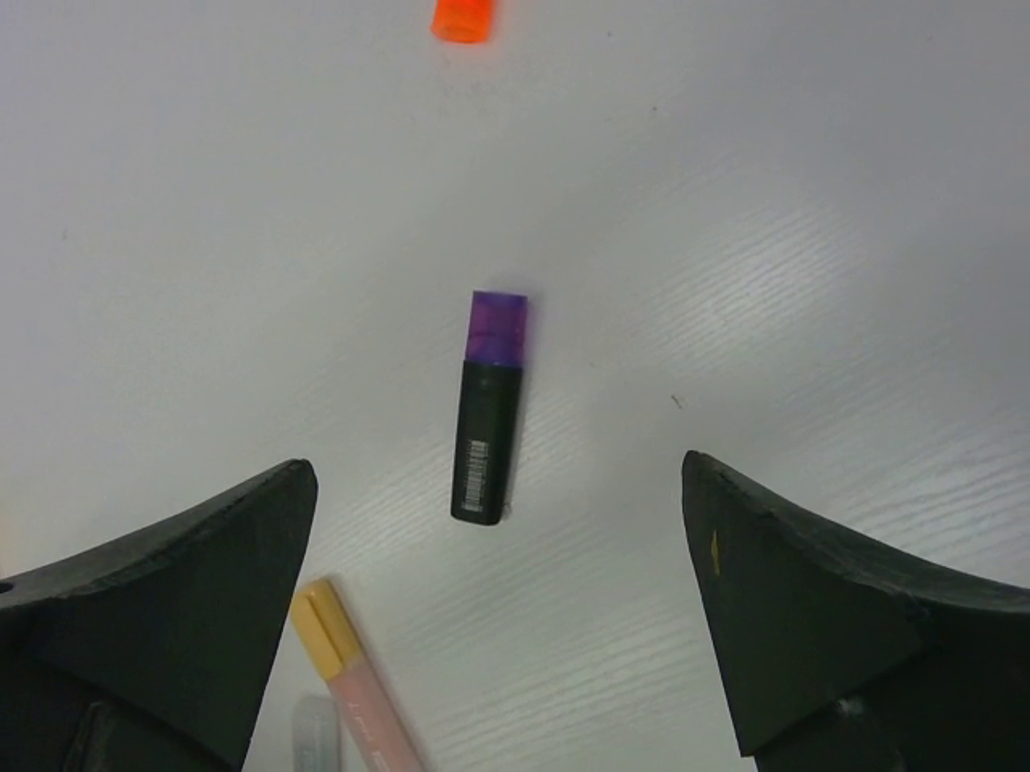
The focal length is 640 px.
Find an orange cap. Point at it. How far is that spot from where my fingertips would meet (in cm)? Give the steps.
Where the fingertips would meet: at (495, 473), depth ≈ 14.9 cm
Orange cap: at (462, 31), depth ≈ 29.2 cm
Ahead = object depth − fingertip depth = 29.2 − 14.9 = 14.3 cm
Right of the fingertips ≈ -2.0 cm
Down from the fingertips ≈ -18.6 cm
Total distance = √(ahead² + right² + down²) = √(14.3² + (-2.0)² + (-18.6)²) = 23.5 cm
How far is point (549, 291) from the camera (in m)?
0.29
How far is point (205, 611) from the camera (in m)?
0.10
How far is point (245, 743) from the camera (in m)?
0.11
